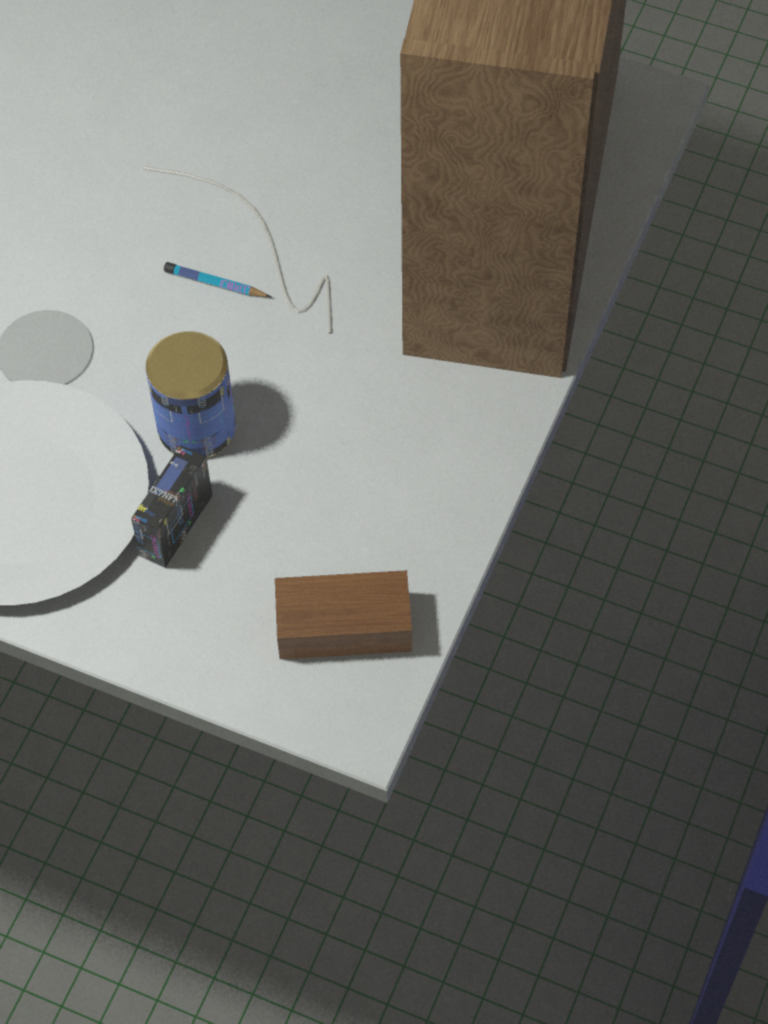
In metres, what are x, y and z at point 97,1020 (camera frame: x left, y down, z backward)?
(0.349, 0.619, -2.584)

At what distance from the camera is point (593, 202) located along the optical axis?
81.44 inches

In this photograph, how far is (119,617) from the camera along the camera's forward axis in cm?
189.8

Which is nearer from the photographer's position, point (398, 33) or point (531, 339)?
point (531, 339)

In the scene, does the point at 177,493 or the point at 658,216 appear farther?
the point at 658,216

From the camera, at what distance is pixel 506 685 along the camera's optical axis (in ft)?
9.21

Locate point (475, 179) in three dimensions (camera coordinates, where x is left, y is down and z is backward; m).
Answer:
(-0.077, -0.281, -1.793)

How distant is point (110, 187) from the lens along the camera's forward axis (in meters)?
2.15

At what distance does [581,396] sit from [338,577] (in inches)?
48.46

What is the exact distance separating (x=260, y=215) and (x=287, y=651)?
497mm

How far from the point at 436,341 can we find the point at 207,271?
25.0cm

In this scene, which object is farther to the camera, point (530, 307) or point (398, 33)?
point (398, 33)

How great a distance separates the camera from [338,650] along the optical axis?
186.6 centimetres

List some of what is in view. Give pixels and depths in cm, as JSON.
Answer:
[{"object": "can", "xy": [191, 392], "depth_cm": 188.7}]

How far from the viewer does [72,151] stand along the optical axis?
85.43 inches

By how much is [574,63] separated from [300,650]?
558mm

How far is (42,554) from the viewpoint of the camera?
1.93 metres

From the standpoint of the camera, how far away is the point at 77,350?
2040 mm
